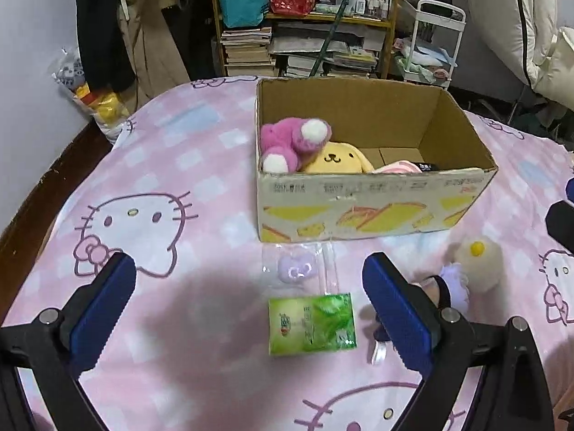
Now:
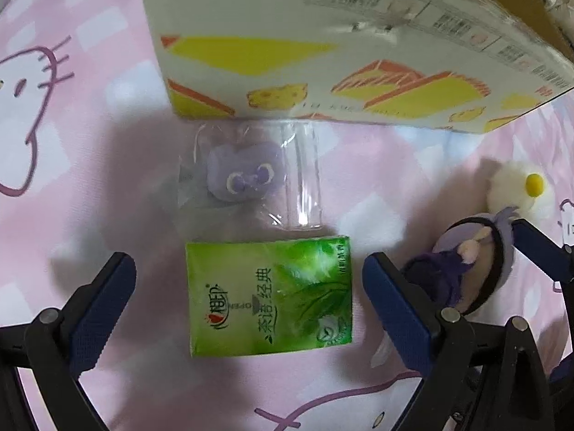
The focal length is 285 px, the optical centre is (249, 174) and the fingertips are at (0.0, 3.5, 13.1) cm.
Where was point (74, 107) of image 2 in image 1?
[201, 234]
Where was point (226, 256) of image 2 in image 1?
[289, 303]
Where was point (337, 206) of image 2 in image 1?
[347, 283]
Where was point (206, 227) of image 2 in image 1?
[278, 294]
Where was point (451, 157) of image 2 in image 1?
[423, 249]
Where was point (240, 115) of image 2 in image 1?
[294, 240]
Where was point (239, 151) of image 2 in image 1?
[294, 258]
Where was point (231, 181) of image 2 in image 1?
[290, 271]
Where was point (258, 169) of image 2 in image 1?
[303, 266]
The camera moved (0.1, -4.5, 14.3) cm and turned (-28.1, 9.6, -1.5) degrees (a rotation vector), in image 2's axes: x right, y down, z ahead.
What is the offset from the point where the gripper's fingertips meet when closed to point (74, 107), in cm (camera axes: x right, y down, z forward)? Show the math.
In image 1: (201, 234)
Lens distortion: too large to triangulate
Depth: about 14.5 cm
Right of the camera: about -10.6 cm
Down from the camera: about -4.1 cm
From the fingertips = (right, down, depth) - fingertips = (-10.6, -4.1, 14.5) - (0.0, 3.5, 13.1) = (-10.6, -7.6, 1.4) cm
If I closed now, would that point be between the fingertips? no
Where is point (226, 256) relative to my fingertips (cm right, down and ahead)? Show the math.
In image 1: (289, 303)
Lens distortion: too large to triangulate
Depth: about 11.5 cm
Right of the camera = (x - centre x) * depth / focal length = (226 - 249) * 11.5 / 285 = -0.9 cm
Down from the camera = (y - centre y) * depth / focal length = (256 - 174) * 11.5 / 285 = 3.3 cm
From the fingertips = (right, down, depth) - fingertips = (-0.9, 3.3, 11.5) - (0.0, 3.5, 13.1) = (-0.9, -0.2, -1.6) cm
If I closed now, would that point be between the fingertips? yes
